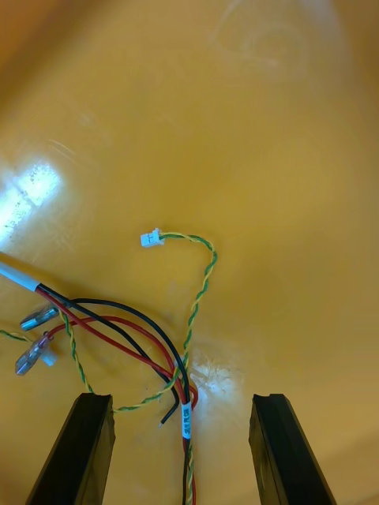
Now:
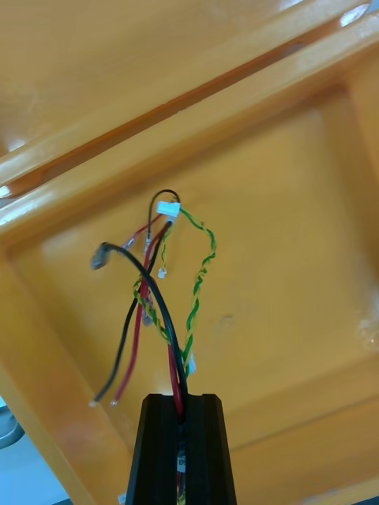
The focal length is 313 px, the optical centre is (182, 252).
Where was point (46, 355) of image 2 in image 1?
out of view
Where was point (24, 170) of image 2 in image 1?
out of view
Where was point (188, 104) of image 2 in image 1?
out of view
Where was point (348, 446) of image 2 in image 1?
out of view
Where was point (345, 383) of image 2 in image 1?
out of view
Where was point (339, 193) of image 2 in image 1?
[347, 82]
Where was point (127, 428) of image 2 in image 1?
out of view
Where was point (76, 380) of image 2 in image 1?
out of view
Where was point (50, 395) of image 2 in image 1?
out of view
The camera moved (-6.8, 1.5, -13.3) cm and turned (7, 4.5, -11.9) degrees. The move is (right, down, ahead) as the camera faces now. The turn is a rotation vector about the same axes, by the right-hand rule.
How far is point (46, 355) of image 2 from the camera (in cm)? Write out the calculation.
Match in image 1: out of view, so can't triangulate
Depth by eye ≈ 25.7 cm
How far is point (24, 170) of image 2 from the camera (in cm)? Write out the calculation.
Match in image 1: out of view, so can't triangulate
Depth by eye ≈ 18.3 cm
